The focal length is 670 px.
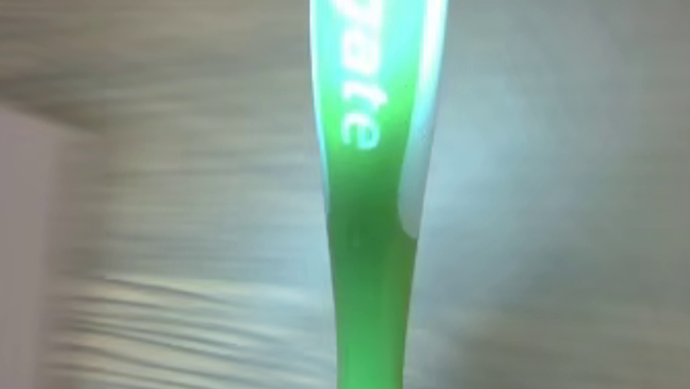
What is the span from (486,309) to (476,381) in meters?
0.032

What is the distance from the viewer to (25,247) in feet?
1.071

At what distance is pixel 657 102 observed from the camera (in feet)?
0.949

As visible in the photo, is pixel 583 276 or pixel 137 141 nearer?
pixel 583 276

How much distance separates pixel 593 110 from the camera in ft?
0.962

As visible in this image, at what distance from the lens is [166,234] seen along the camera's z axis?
31.8cm

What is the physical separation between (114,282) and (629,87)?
0.823 feet

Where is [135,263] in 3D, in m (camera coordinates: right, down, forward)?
(-0.099, 0.033, 0.319)

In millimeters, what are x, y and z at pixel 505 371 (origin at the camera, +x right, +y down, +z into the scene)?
(71, 78, 289)

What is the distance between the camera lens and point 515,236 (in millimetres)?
293

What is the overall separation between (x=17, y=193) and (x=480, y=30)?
232mm

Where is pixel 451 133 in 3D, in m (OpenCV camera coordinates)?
(0.048, -0.027, 0.302)

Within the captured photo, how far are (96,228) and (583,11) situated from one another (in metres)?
0.245

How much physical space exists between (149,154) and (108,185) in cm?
2.5

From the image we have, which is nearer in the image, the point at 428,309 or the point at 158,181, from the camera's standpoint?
the point at 428,309

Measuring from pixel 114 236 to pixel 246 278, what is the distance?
0.223 feet

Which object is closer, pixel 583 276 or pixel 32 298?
pixel 583 276

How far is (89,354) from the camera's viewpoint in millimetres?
319

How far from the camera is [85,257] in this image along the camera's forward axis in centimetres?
32.3

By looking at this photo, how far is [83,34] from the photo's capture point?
1.095 feet

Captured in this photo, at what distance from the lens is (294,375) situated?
30.2 cm
